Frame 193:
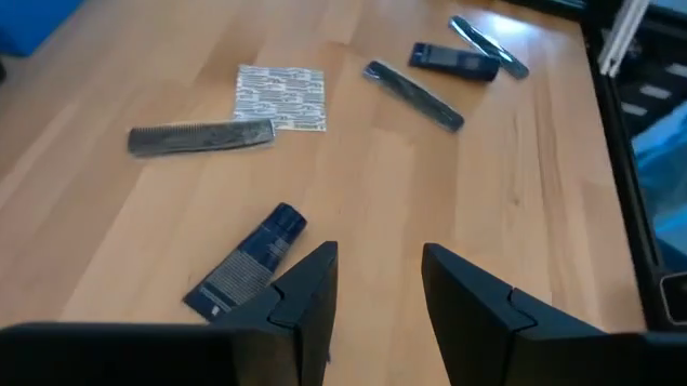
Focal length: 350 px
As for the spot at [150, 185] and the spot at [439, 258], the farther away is the spot at [150, 185].
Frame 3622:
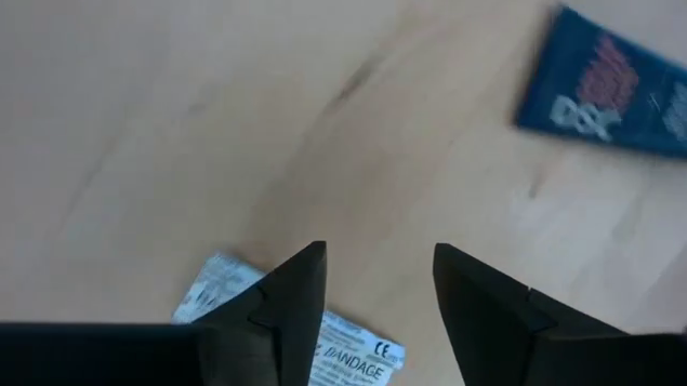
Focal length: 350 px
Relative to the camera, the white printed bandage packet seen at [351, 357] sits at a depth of 14.3 centimetres.
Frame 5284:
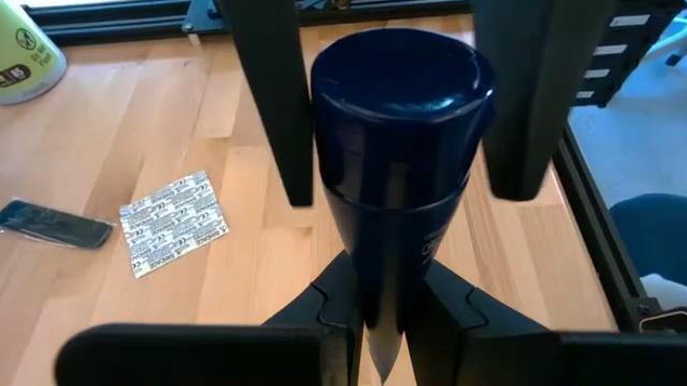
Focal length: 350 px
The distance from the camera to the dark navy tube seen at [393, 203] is 5.8 centimetres.
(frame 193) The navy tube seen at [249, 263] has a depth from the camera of 26.1 centimetres.
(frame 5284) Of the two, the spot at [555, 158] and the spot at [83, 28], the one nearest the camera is the spot at [555, 158].
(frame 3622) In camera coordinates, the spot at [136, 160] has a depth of 10.9 centimetres.
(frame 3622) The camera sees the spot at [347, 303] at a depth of 13.7 centimetres.
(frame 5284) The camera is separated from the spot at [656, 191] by 119.0 centimetres.
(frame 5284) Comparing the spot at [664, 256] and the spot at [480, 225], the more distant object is the spot at [664, 256].
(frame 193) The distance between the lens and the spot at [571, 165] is 38.7 centimetres.
